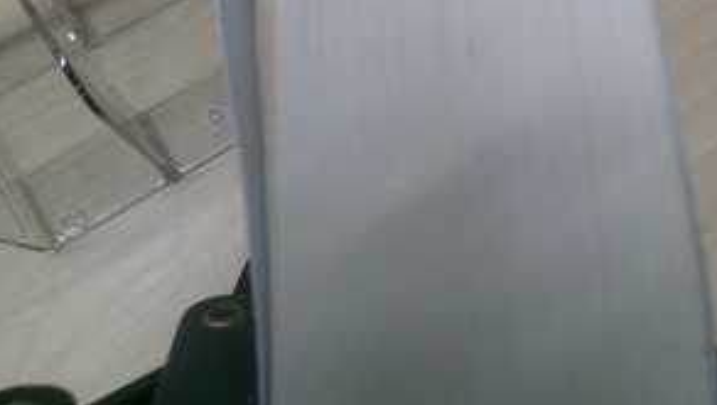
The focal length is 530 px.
Question: Straight-line distance, the surface at x=185, y=55 to the surface at x=602, y=173?
Answer: 31.2 cm

Question: Please tell me the depth of the surface at x=536, y=295 as seen from the camera.
Answer: 6.0 cm

Question: am i right that the surface at x=45, y=224 is further from camera than the surface at x=472, y=177
Answer yes or no.
Answer: yes

Question: farther from camera: the surface at x=602, y=173 than the surface at x=185, y=55? Answer yes or no.
Answer: no

Question: What's the distance from my viewpoint to the surface at x=602, y=177?
Answer: 6.2 cm

Question: From the camera, how far is the surface at x=399, y=153?
Answer: 6.3 cm

Question: From the surface at x=536, y=295, how far is the surface at x=472, y=177?
Answer: 1.5 cm

